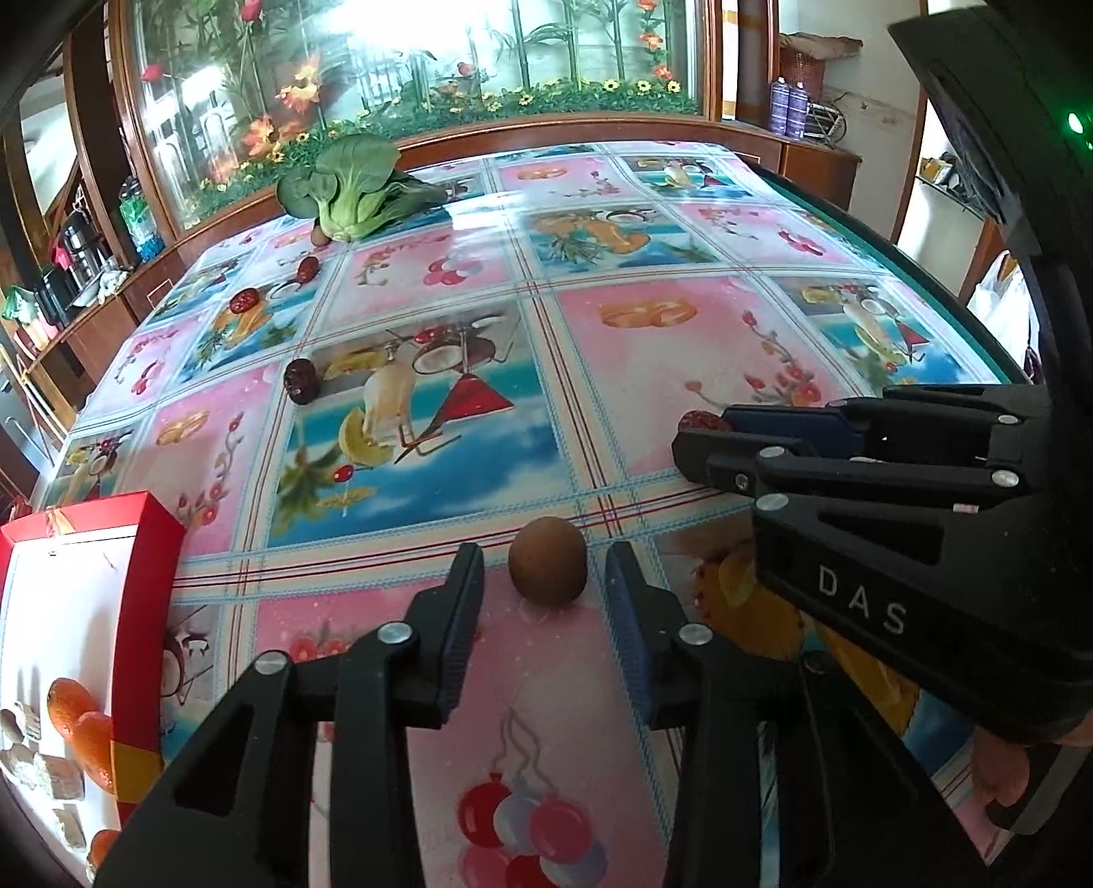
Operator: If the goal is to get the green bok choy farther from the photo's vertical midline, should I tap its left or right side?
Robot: right
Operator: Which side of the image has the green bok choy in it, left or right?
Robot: left
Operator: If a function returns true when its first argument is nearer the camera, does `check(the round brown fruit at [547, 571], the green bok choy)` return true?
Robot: yes
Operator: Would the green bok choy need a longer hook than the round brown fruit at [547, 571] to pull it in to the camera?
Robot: yes
